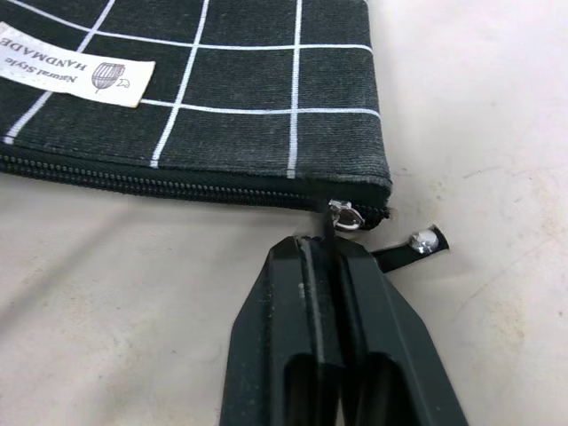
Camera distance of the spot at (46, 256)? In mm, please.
The depth of the spot at (46, 256) is 101 mm.
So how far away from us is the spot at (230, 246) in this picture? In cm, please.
The spot at (230, 246) lies at roughly 10.2 cm from the camera.
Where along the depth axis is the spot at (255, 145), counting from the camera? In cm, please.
Seen from the camera, the spot at (255, 145) lies at a depth of 10.2 cm.
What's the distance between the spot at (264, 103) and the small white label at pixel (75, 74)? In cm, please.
Straight-line distance, the spot at (264, 103) to the small white label at pixel (75, 74): 6.5 cm.
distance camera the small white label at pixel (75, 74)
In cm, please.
Along the camera's viewing axis, the small white label at pixel (75, 74) is 11.6 cm out.
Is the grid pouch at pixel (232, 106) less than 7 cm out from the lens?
Nope.
